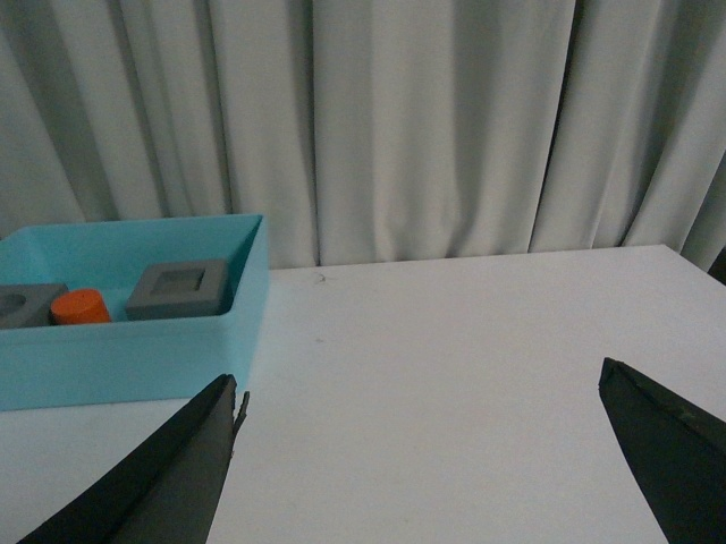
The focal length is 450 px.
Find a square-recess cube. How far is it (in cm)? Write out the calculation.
Location: (190, 288)
Opposite edges: (133, 292), (226, 286)
Apparent size = sqrt((226 - 133)^2 + (292 - 286)^2) = 93 px
Actual size: about 9.4 cm
Depth = focal length * actual size / apparent size = 450 * 9.4 / 93 = 45.5 cm
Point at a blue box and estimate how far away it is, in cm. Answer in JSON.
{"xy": [43, 373], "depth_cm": 41.4}
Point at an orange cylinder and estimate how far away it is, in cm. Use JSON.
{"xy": [79, 306], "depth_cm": 45.1}
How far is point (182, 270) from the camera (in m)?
0.508
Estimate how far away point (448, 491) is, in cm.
36.4
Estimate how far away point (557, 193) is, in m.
0.635
